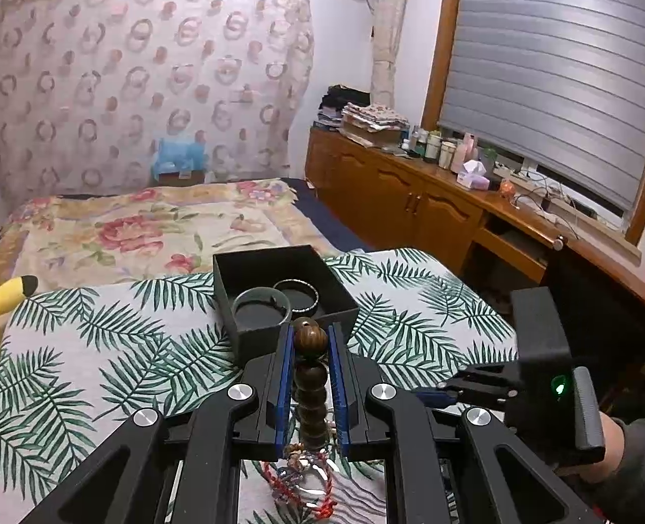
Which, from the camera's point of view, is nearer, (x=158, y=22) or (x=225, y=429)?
(x=225, y=429)

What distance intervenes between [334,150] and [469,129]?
93.6 centimetres

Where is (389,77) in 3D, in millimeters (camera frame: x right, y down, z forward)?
(493, -1319, 1903)

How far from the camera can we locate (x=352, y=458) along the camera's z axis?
0.226 ft

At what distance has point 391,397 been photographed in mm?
77

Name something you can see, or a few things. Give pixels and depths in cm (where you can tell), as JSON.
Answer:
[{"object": "green bangle", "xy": [260, 304]}, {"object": "brown wooden bead bracelet", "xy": [311, 379]}, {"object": "bed", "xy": [136, 230], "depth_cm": 99.3}, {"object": "thin silver bangle", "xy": [299, 287]}]

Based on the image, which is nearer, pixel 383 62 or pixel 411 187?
pixel 411 187

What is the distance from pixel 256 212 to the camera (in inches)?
50.75

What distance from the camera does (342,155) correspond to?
78.04 inches

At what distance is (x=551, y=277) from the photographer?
0.680 meters

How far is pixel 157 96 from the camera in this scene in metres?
1.566

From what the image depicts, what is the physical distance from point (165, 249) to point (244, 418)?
99.6 centimetres

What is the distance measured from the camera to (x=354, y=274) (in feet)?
1.542

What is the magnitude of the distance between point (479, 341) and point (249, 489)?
0.343 metres

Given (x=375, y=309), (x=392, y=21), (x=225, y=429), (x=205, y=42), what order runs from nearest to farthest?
(x=225, y=429) → (x=375, y=309) → (x=205, y=42) → (x=392, y=21)

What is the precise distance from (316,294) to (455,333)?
198mm

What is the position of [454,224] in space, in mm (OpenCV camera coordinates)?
(620, -173, 1347)

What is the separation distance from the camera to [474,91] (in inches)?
60.48
